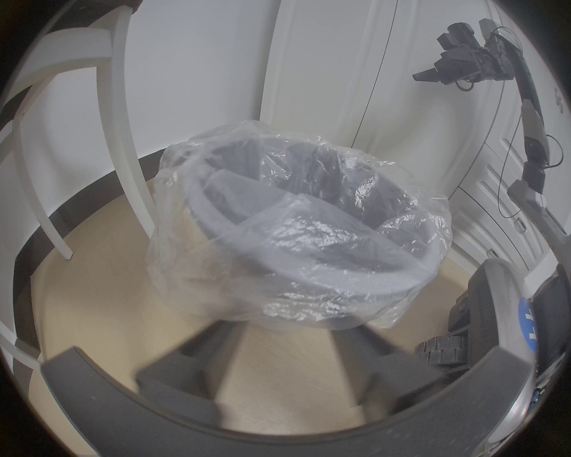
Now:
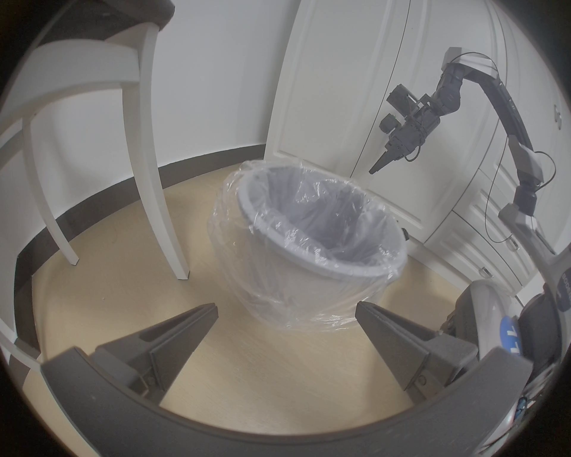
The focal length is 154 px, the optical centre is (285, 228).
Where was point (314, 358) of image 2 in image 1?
[314, 347]
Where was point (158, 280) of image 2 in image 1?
[147, 267]
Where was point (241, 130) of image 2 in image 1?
[233, 113]
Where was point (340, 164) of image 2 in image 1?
[338, 139]
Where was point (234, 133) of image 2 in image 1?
[226, 115]
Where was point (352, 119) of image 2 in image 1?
[348, 91]
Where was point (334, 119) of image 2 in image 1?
[328, 92]
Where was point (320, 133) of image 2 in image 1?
[315, 107]
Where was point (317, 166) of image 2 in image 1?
hidden
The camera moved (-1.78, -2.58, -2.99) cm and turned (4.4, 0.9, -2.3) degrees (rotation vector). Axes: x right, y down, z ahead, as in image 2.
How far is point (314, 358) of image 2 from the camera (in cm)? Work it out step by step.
Match in image 1: (314, 347)
Lens distortion: too large to triangulate
Estimated depth ≈ 23.9 cm
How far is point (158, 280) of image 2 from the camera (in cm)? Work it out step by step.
Match in image 1: (147, 267)
Lens distortion: too large to triangulate
Estimated depth ≈ 27.0 cm
